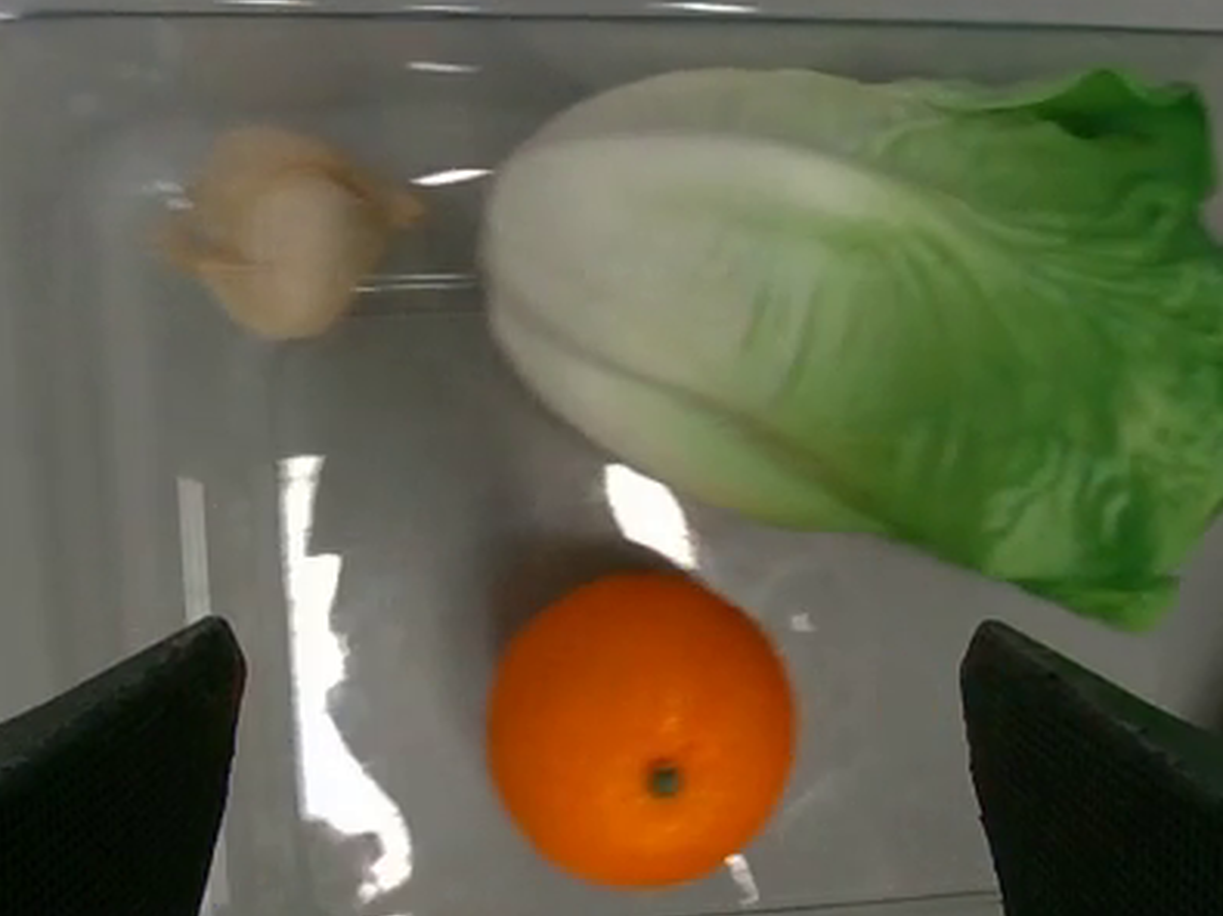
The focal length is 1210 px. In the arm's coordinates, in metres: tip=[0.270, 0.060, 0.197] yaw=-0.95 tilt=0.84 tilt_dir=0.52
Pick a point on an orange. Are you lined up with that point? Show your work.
Orange: at (645, 725)
Spot straight below the gripper: (503, 524)
Error right in the image ~ 0.026 m
Error up in the image ~ -0.039 m
Image right, in the arm's axes = (cos(yaw), sin(yaw)) = (cos(-0.95), sin(-0.95)) = (0.582, -0.813)
Image up, in the arm's axes = (-sin(yaw), cos(yaw)) = (0.813, 0.582)
Move = error right * image right + error up * image up = 0.026 * (0.582, -0.813) + (-0.039) * (0.813, 0.582) = (-0.017, -0.044) m
New position = tip + move = (0.270, 0.060) + (-0.017, -0.044) = (0.253, 0.016) m
Distance to move = sqrt((-0.017)**2 + (-0.044)**2) = 0.047 m
Lined up (within 0.02 m)? 0.047 >= 0.02, so no
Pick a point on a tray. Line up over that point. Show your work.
Tray: at (1, 434)
Spot straight below the gripper: (503, 524)
Error right in the image ~ -0.132 m
Error up in the image ~ 0.025 m
Image right, in the arm's axes = (cos(yaw), sin(yaw)) = (cos(-0.95), sin(-0.95)) = (0.582, -0.813)
Image up, in the arm's axes = (-sin(yaw), cos(yaw)) = (0.813, 0.582)
Move = error right * image right + error up * image up = -0.132 * (0.582, -0.813) + 0.025 * (0.813, 0.582) = (-0.056, 0.122) m
New position = tip + move = (0.270, 0.060) + (-0.056, 0.122) = (0.214, 0.182) m
Distance to move = sqrt((-0.056)**2 + 0.122**2) = 0.134 m
Lined up before moving (within 0.02 m)? 0.134 >= 0.02, so no
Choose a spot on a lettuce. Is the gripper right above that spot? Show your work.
Lettuce: at (865, 326)
Spot straight below the gripper: (503, 524)
Error right in the image ~ 0.066 m
Error up in the image ~ 0.046 m
Image right, in the arm's axes = (cos(yaw), sin(yaw)) = (cos(-0.95), sin(-0.95)) = (0.582, -0.813)
Image up, in the arm's axes = (-sin(yaw), cos(yaw)) = (0.813, 0.582)
Move = error right * image right + error up * image up = 0.066 * (0.582, -0.813) + 0.046 * (0.813, 0.582) = (0.076, -0.027) m
New position = tip + move = (0.270, 0.060) + (0.076, -0.027) = (0.346, 0.033) m
Distance to move = sqrt(0.076**2 + (-0.027)**2) = 0.081 m
Lined up (within 0.02 m)? 0.081 >= 0.02, so no
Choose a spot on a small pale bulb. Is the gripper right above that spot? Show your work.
Small pale bulb: at (283, 227)
Spot straight below the gripper: (503, 524)
Error right in the image ~ -0.051 m
Error up in the image ~ 0.071 m
Image right, in the arm's axes = (cos(yaw), sin(yaw)) = (cos(-0.95), sin(-0.95)) = (0.582, -0.813)
Image up, in the arm's axes = (-sin(yaw), cos(yaw)) = (0.813, 0.582)
Move = error right * image right + error up * image up = -0.051 * (0.582, -0.813) + 0.071 * (0.813, 0.582) = (0.028, 0.083) m
New position = tip + move = (0.270, 0.060) + (0.028, 0.083) = (0.298, 0.143) m
Distance to move = sqrt(0.028**2 + 0.083**2) = 0.088 m
Lined up (within 0.02 m)? 0.088 >= 0.02, so no
